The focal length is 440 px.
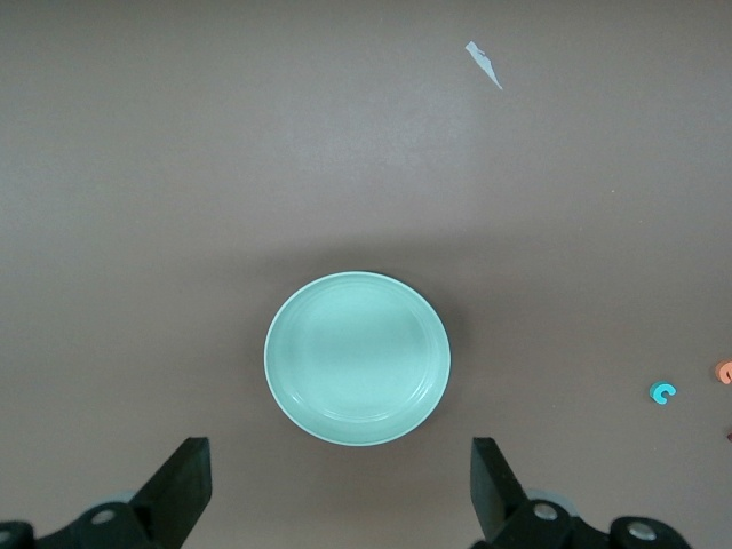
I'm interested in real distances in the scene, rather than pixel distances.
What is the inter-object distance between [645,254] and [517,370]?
183mm

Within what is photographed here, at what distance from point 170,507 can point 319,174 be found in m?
0.374

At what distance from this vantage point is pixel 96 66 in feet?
1.423

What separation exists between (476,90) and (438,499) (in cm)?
46.0

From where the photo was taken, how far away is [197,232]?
466 mm

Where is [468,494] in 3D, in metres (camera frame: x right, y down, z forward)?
(0.118, 0.257, 0.527)

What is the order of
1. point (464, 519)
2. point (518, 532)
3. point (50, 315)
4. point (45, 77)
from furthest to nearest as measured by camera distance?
point (464, 519) > point (50, 315) > point (45, 77) > point (518, 532)

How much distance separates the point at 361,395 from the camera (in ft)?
1.626

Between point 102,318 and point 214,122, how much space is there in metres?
0.248

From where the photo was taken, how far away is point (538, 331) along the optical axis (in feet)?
1.591

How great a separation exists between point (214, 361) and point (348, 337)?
154mm

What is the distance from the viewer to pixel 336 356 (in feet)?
1.601

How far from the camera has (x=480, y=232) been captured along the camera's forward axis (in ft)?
1.522

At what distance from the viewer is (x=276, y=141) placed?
1.466ft

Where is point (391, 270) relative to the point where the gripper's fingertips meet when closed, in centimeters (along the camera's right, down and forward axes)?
(3.4, -7.2, 30.9)

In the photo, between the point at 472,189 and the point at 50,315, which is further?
the point at 50,315

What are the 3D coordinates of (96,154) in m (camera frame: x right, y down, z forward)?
(-0.280, -0.128, 0.451)

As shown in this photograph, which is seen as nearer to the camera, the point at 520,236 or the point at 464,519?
the point at 520,236

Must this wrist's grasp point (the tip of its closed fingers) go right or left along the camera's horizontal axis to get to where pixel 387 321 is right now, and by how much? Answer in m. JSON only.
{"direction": "right", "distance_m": 0.029}

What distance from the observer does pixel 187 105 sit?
44.1cm

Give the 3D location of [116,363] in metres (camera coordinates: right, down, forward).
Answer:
(-0.287, 0.094, 0.497)

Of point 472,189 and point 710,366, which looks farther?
point 710,366

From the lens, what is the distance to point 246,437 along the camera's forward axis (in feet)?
1.688

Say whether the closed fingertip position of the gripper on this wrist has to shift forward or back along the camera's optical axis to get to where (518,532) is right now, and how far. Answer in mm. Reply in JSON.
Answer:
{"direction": "back", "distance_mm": 68}

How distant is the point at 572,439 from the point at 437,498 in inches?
6.80

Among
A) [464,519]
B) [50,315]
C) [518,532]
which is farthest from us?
[464,519]

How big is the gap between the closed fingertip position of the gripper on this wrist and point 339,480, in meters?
0.403
